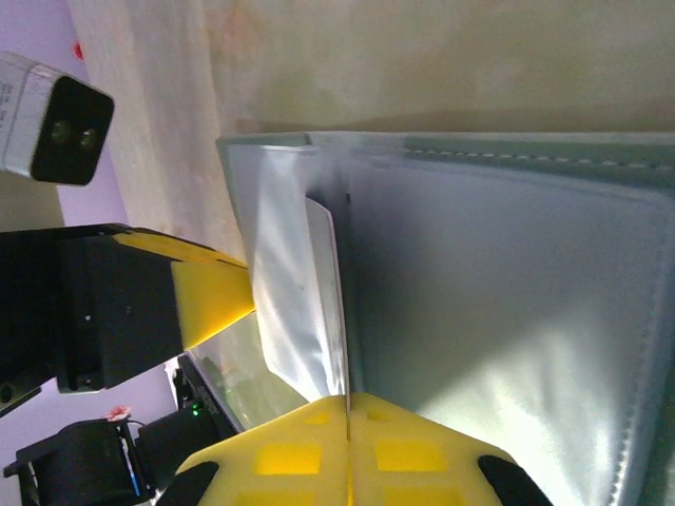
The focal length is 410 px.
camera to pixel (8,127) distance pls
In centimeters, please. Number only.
14.9

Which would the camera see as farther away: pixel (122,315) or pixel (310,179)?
pixel (122,315)

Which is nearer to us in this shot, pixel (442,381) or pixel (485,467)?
pixel (485,467)

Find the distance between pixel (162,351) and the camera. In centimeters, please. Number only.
15.6

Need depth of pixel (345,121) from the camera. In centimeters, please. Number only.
10.3

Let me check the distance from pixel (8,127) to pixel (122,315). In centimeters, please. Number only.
8.0

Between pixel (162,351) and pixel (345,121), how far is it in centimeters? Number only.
11.2

